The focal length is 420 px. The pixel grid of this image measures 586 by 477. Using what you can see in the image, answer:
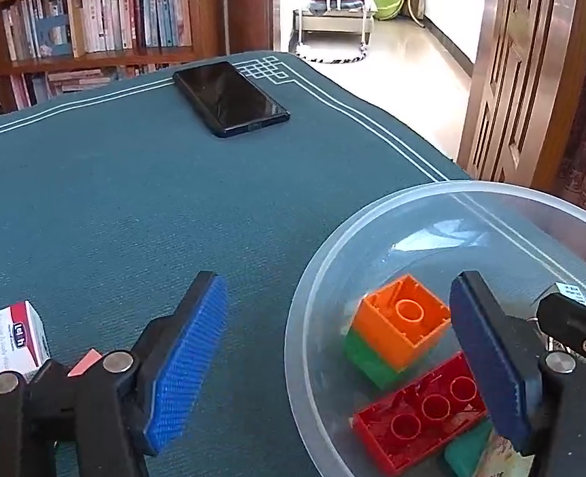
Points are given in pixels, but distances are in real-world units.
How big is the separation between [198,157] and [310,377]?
23.2 cm

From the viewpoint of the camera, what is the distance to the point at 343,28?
2933mm

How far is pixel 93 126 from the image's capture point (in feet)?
1.261

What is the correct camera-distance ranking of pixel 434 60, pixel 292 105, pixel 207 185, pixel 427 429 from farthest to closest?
pixel 434 60 > pixel 292 105 > pixel 207 185 > pixel 427 429

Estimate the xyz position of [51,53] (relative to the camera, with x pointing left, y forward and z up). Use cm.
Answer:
(80.4, 109.4, 55.4)

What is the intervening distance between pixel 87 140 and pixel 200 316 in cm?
33.4

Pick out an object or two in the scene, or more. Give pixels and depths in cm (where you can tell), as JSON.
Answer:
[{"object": "red brick", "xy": [424, 409], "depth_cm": 16.2}, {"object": "orange-on-green brick", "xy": [400, 325], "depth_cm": 17.0}, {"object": "black phone", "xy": [229, 96], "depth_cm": 40.9}, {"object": "clear plastic bowl", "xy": [314, 281]}]

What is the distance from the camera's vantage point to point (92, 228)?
0.276m

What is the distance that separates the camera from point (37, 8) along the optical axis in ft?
3.279

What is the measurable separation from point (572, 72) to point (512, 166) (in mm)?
290

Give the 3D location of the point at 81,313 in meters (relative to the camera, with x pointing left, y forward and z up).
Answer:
(0.125, 0.223, -0.048)

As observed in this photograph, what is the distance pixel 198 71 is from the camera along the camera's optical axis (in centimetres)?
46.1

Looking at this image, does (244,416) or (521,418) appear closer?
(521,418)

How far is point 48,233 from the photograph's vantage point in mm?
270

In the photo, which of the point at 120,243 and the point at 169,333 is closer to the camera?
the point at 169,333

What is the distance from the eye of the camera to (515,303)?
222 millimetres

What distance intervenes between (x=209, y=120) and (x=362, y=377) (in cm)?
28.1

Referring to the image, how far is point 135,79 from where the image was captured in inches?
18.47
